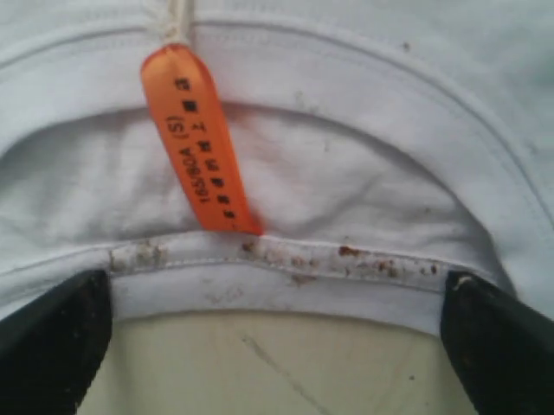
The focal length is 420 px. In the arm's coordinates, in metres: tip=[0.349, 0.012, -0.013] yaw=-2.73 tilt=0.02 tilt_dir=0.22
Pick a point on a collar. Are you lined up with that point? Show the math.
Collar: at (286, 268)
Where the gripper would land: (281, 299)
Gap right in the image: about 0.001 m
Gap up in the image: about 0.012 m
Image right, in the arm's axes = (cos(yaw), sin(yaw)) = (cos(-2.73), sin(-2.73)) = (-0.916, -0.400)
Image up, in the arm's axes = (-sin(yaw), cos(yaw)) = (0.400, -0.916)
Move = gap right * image right + gap up * image up = 0.001 * (-0.916, -0.400) + 0.012 * (0.400, -0.916) = (0.004, -0.011) m
New position = tip + move = (0.349, 0.012) + (0.004, -0.011) = (0.353, 0.001) m
Distance to move = sqrt(0.004^2 + (-0.011)^2) = 0.012 m
Lined up (within 0.02 m)? 0.012 < 0.02, so yes
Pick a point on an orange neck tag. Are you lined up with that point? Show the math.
Orange neck tag: at (195, 137)
Where the gripper would land: (281, 299)
Gap right in the image: about -0.020 m
Gap up in the image: about 0.049 m
Image right, in the arm's axes = (cos(yaw), sin(yaw)) = (cos(-2.73), sin(-2.73)) = (-0.916, -0.400)
Image up, in the arm's axes = (-sin(yaw), cos(yaw)) = (0.400, -0.916)
Move = gap right * image right + gap up * image up = -0.020 * (-0.916, -0.400) + 0.049 * (0.400, -0.916) = (0.038, -0.037) m
New position = tip + move = (0.349, 0.012) + (0.038, -0.037) = (0.387, -0.025) m
Distance to move = sqrt(0.038^2 + (-0.037)^2) = 0.053 m
Lined up (within 0.02 m)? 0.053 >= 0.02, so no
